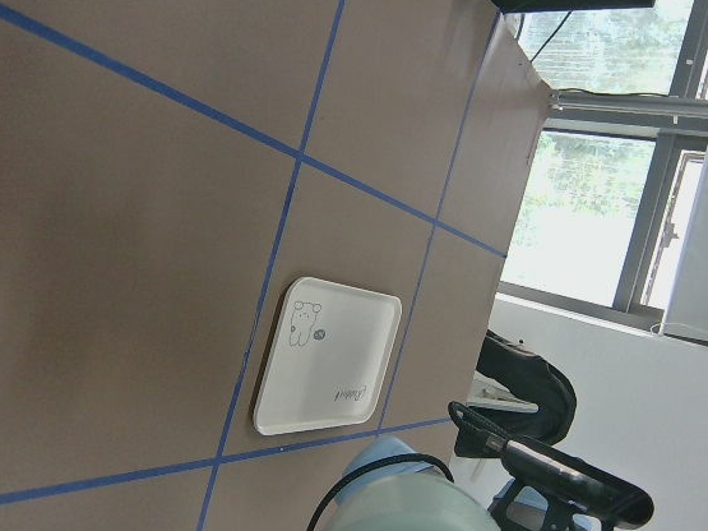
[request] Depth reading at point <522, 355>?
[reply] Maybe 2.052 m.
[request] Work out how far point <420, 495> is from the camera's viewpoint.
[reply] 0.201 m or so.
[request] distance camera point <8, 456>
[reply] I'd estimate 0.524 m.
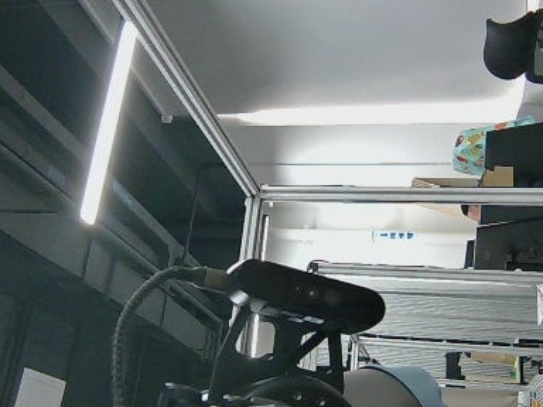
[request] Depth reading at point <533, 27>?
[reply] Maybe 2.915 m.
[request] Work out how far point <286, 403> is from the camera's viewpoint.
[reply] 0.321 m or so.
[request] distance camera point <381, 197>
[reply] I'd estimate 1.514 m.
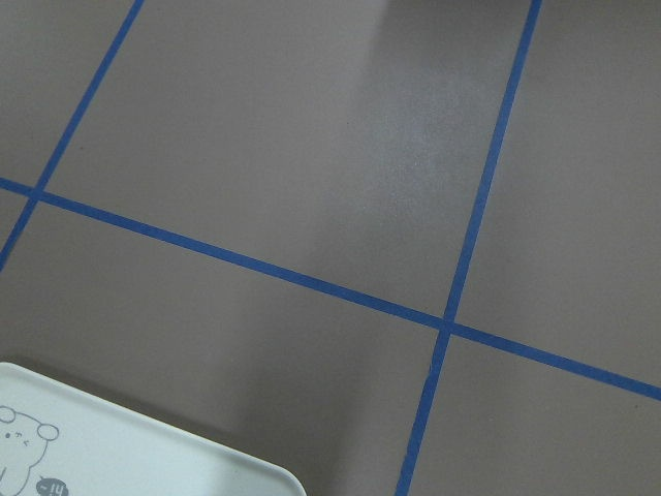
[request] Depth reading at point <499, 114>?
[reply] Maybe 0.461 m.
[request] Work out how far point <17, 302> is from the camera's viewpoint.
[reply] 0.429 m or so.
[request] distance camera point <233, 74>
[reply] I'd estimate 0.483 m.
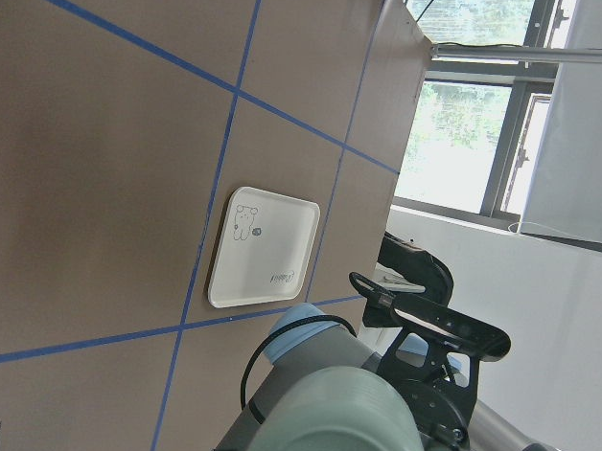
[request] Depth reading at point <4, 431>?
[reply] Maybe 0.525 m.
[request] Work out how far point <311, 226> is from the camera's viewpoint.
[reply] 1.008 m or so.
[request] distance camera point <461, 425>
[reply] I'd estimate 0.309 m.
